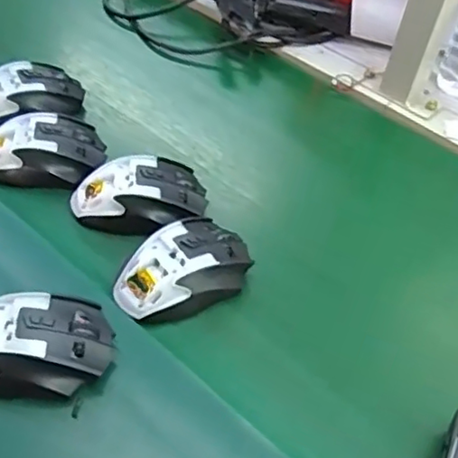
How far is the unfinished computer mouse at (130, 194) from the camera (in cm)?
54.9
